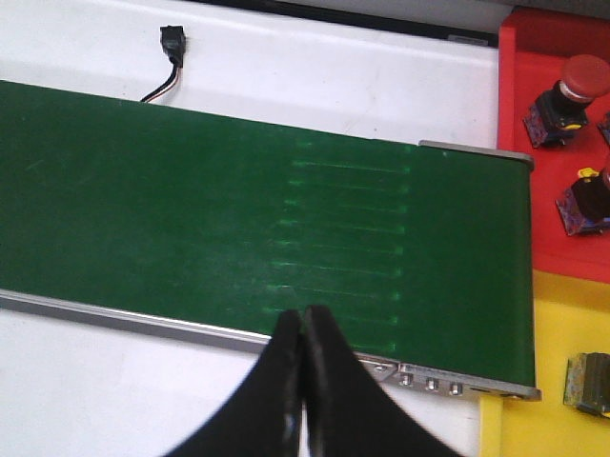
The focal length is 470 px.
The red tray located at (519, 133) lies to the gripper's right.
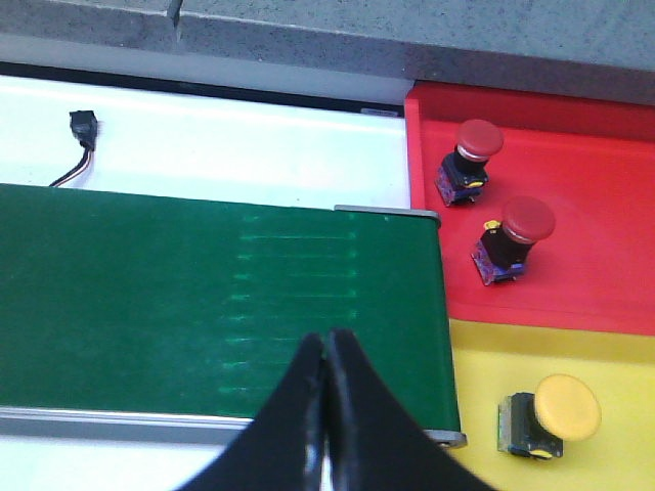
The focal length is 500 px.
The red tray located at (605, 277) lies to the gripper's right.
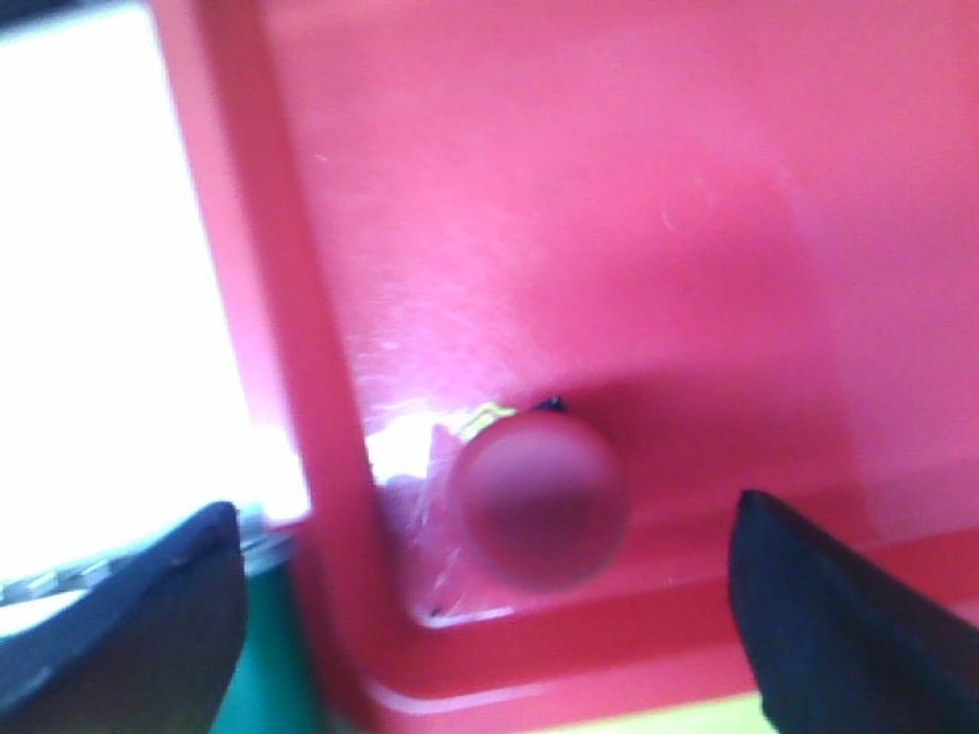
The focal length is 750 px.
The red tray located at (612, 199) lies to the gripper's right.
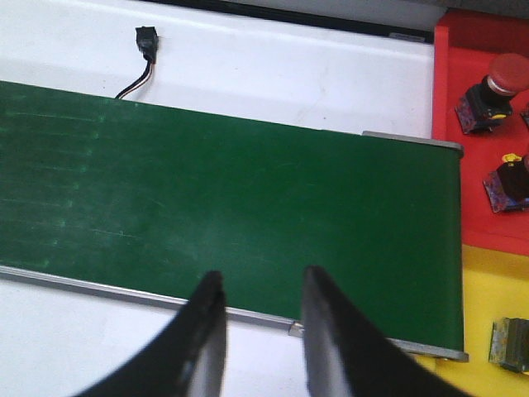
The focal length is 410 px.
The greyish block lies to the gripper's right.
